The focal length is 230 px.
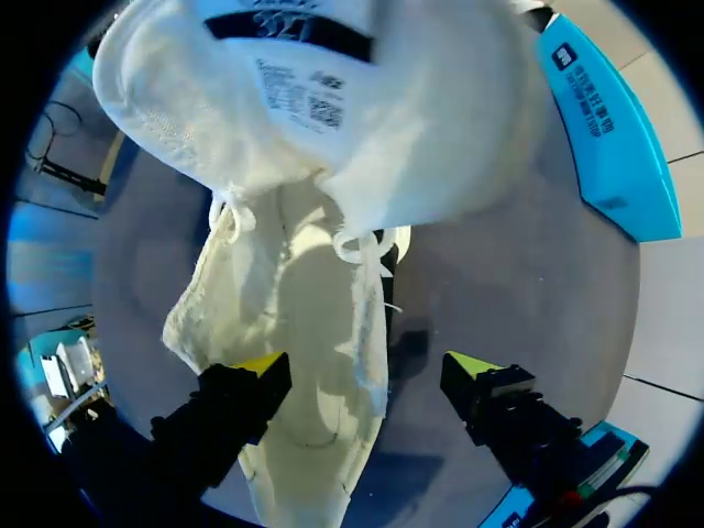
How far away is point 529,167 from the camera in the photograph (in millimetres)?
189

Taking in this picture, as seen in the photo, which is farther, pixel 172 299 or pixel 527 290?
pixel 527 290

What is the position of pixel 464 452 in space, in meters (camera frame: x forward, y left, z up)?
(0.180, -0.107, -0.201)

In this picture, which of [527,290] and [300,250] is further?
[527,290]

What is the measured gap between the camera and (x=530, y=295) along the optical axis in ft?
0.61

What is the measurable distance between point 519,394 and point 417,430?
0.15m

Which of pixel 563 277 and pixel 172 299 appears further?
pixel 563 277

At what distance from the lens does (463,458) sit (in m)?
0.18

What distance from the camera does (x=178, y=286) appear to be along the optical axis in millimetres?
154

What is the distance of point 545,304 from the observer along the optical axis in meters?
0.19

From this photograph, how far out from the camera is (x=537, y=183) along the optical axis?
0.19 m

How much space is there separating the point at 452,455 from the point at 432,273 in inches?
7.99

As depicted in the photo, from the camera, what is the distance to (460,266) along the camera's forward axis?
7.04 inches

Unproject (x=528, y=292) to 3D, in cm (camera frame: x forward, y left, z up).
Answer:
(18.6, -15.7, -2.1)

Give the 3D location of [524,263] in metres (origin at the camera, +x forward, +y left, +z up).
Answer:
(0.186, -0.150, 0.007)

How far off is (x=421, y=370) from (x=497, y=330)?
0.259 ft

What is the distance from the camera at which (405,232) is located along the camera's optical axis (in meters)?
0.17

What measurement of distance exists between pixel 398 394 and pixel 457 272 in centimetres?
11.2

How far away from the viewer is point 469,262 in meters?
0.18

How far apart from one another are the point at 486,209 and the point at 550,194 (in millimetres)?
107

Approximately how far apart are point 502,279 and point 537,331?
7.8cm
